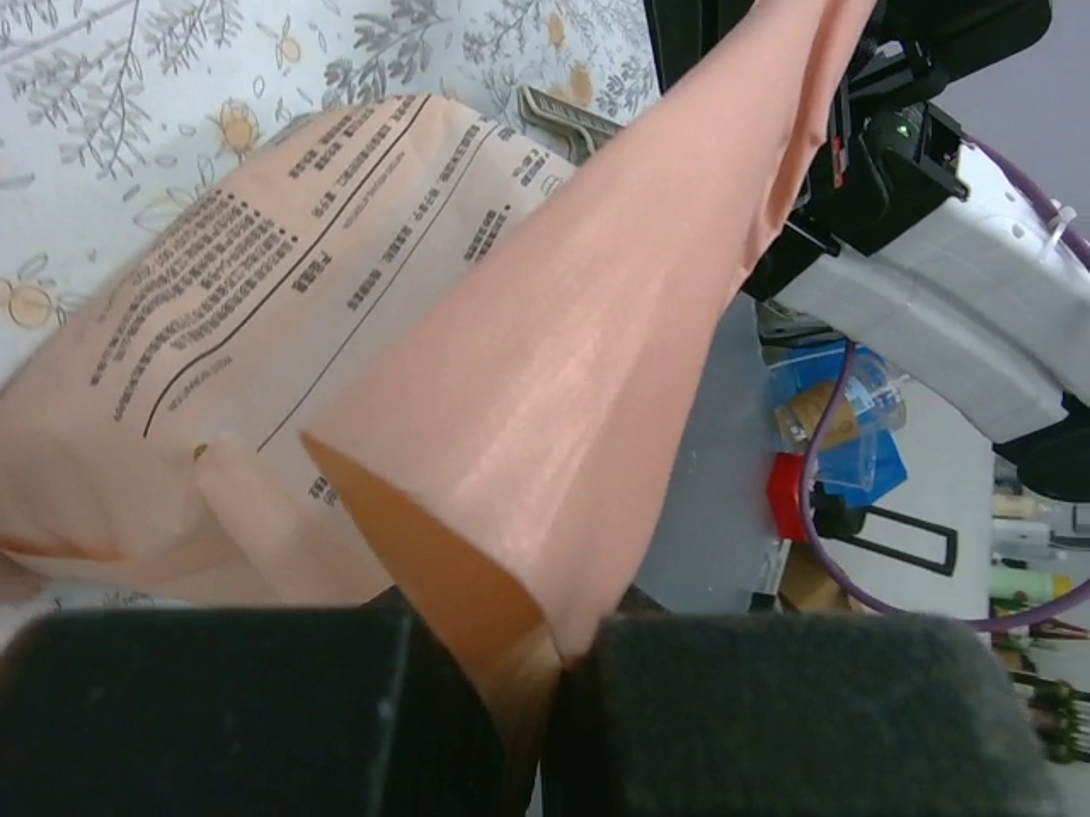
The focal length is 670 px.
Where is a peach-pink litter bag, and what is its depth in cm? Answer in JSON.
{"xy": [498, 455], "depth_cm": 5.8}
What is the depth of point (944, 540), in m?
2.01
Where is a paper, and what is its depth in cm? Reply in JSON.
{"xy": [157, 472], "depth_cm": 17.7}
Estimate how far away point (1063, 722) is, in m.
1.95
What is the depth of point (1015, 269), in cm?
36.1
